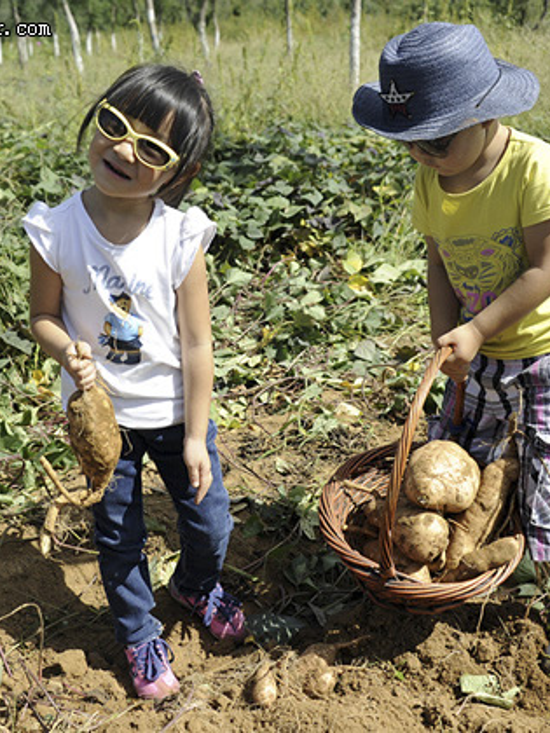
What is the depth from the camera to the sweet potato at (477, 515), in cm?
209.4
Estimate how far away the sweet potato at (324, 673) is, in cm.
214.6
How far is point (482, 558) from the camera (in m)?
2.023
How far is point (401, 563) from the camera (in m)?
2.035
